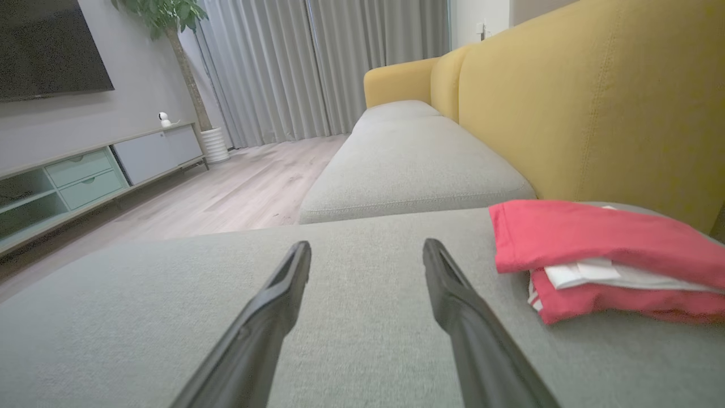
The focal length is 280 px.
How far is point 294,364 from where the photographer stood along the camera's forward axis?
0.742 feet

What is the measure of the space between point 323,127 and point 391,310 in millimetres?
3715

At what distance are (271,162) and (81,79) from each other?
4.847 ft

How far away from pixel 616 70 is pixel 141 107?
10.609 feet

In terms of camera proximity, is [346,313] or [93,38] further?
[93,38]

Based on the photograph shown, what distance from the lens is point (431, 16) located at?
2976 millimetres

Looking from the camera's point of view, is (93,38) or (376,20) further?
(376,20)

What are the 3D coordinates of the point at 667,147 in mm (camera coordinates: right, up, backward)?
(509, 133, -442)

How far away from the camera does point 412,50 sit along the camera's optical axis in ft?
10.327

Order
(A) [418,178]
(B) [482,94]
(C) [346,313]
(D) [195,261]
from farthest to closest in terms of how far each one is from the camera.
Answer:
(B) [482,94] → (A) [418,178] → (D) [195,261] → (C) [346,313]

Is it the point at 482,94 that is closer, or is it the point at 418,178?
the point at 418,178

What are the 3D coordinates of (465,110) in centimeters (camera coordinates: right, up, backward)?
(47.8, 54.2, -130.1)

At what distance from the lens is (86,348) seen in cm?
28.1

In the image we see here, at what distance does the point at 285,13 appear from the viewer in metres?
3.097

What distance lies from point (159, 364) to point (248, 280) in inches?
4.61

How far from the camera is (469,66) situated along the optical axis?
1.189 meters

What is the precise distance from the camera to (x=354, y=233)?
41.4cm

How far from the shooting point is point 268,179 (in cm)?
221.2

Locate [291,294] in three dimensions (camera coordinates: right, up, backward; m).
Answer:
(-0.022, -0.021, -0.085)

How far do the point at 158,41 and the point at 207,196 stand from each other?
6.211ft

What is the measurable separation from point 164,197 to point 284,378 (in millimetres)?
2570

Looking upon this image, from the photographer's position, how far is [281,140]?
381.0 cm

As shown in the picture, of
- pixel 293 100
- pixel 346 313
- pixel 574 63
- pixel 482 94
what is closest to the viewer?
pixel 346 313
